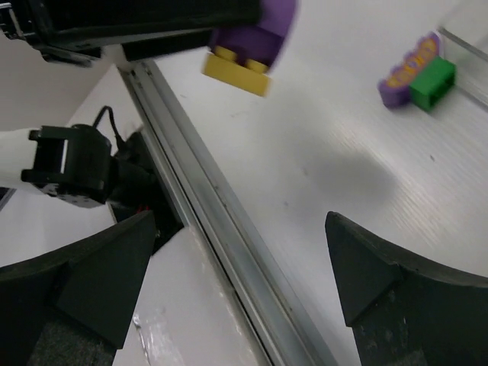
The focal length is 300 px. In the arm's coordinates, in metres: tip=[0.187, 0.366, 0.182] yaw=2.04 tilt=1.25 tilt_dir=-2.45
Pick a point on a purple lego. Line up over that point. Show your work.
Purple lego: at (256, 35)
Where the gripper would land: (340, 246)
Error right in the picture ≈ 0.025 m, ignoring height (the point only appears left of the landing spot because of the viewpoint)
Error up in the picture ≈ 0.081 m
Picture right, in the arm's axes = (cos(yaw), sin(yaw)) = (cos(2.04), sin(2.04)) = (-0.452, 0.892)
Picture up, in the arm's axes = (-sin(yaw), cos(yaw)) = (-0.892, -0.452)
Move = error right × picture right + error up × picture up = 0.025 × (-0.452, 0.892) + 0.081 × (-0.892, -0.452) = (-0.084, -0.014) m
Goal = tip + move = (0.187, 0.366) + (-0.084, -0.014) = (0.103, 0.352) m
Distance to move = √((-0.084)² + (-0.014)²) = 0.085 m
Lined up to begin with (within 0.02 m)? 0.085 ≥ 0.02, so no
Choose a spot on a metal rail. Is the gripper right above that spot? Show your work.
Metal rail: at (221, 228)
Where the gripper would land: (340, 246)
Error right in the picture ≈ -0.142 m
Error up in the picture ≈ 0.027 m
Picture right, in the arm's axes = (cos(yaw), sin(yaw)) = (cos(2.04), sin(2.04)) = (-0.452, 0.892)
Picture up, in the arm's axes = (-sin(yaw), cos(yaw)) = (-0.892, -0.452)
Move = error right × picture right + error up × picture up = -0.142 × (-0.452, 0.892) + 0.027 × (-0.892, -0.452) = (0.040, -0.139) m
Goal = tip + move = (0.187, 0.366) + (0.040, -0.139) = (0.227, 0.227) m
Distance to move = √(0.040² + (-0.139)²) = 0.145 m
Lined up (within 0.02 m)? 0.145 ≥ 0.02, so no
